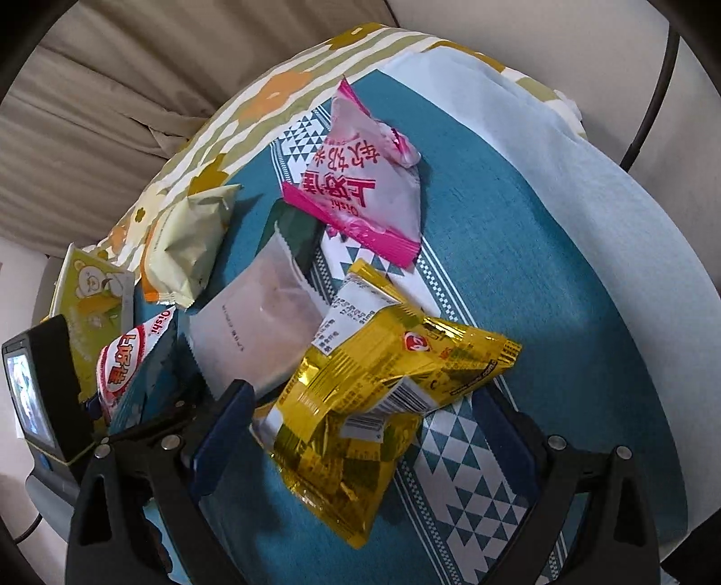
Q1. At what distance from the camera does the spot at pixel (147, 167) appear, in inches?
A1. 36 inches

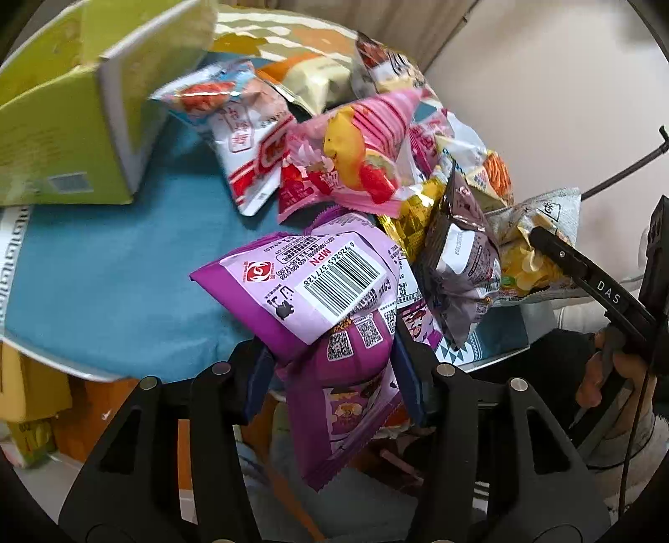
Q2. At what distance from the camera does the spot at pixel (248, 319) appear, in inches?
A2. 3 inches

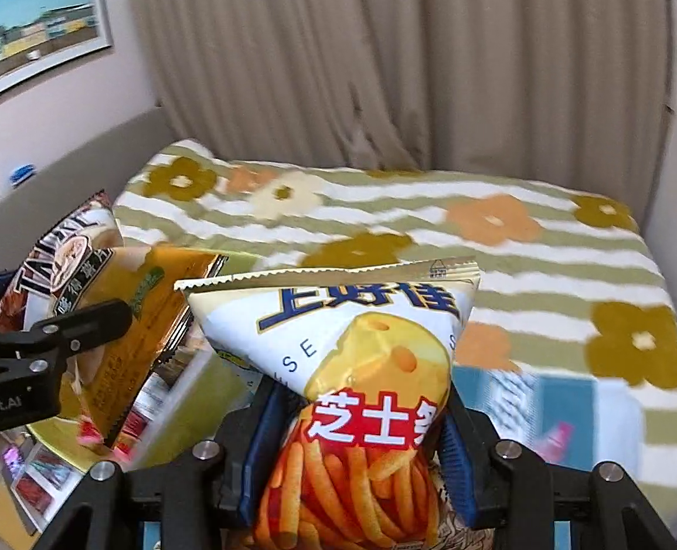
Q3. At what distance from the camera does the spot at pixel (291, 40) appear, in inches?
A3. 45 inches

